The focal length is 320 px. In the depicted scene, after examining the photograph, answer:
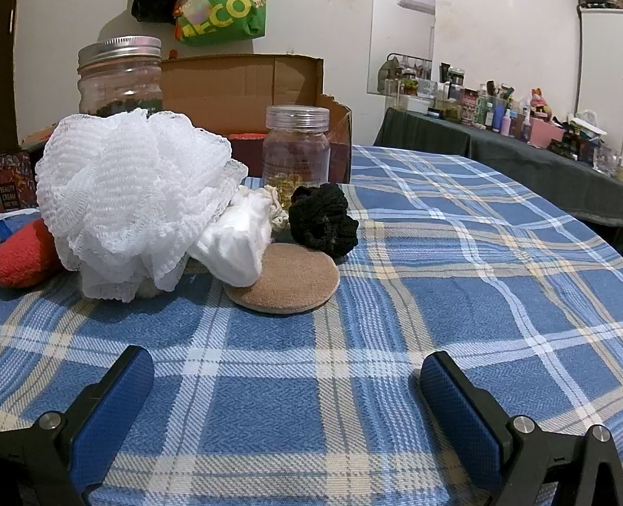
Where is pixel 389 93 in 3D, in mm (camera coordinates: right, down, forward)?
(350, -697, 1277)

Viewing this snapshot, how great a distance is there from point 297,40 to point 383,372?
1378 mm

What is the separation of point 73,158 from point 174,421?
102mm

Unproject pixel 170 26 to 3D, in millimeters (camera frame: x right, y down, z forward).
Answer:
(-566, -962, 1026)

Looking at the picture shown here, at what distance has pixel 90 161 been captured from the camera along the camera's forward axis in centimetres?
9.8

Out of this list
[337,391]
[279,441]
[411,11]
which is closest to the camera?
[279,441]

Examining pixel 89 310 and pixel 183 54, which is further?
pixel 183 54

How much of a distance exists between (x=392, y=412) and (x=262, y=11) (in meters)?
1.278

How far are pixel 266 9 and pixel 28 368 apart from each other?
1.426 metres

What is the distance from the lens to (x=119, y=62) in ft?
0.458

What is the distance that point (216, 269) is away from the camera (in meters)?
0.129

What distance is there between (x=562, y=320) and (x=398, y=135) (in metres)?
1.168

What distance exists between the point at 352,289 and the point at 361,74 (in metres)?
1.340

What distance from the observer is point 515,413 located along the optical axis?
3.65 inches

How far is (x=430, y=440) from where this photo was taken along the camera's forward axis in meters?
0.083

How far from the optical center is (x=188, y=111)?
0.483 meters

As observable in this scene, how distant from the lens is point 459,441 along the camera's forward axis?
0.244 feet

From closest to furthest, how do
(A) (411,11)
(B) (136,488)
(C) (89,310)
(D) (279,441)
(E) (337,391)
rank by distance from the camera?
(B) (136,488) → (D) (279,441) → (E) (337,391) → (C) (89,310) → (A) (411,11)

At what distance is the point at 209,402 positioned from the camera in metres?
0.093

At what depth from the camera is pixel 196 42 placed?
989mm

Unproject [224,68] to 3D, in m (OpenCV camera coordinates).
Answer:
(-0.136, -0.304, 0.456)

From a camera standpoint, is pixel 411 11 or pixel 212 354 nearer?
pixel 212 354

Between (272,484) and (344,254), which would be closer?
(272,484)
